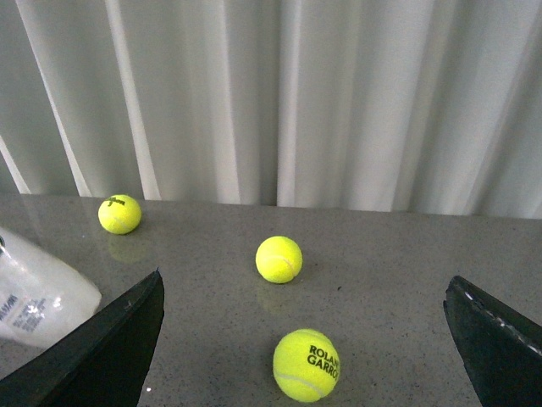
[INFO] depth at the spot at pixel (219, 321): 434 millimeters
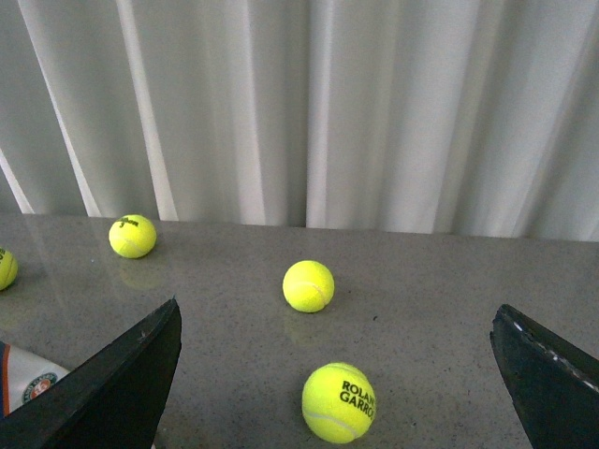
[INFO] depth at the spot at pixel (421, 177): 624 millimeters
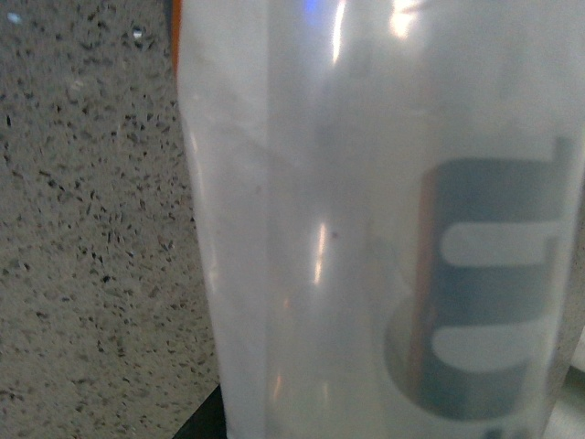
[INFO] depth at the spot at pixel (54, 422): 120 millimeters
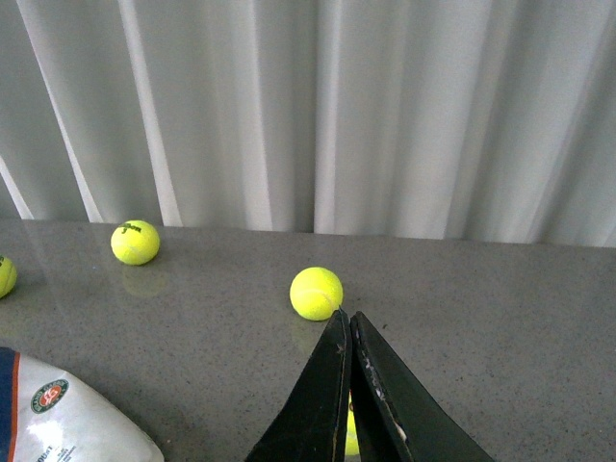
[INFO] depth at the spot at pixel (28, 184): 693 millimeters
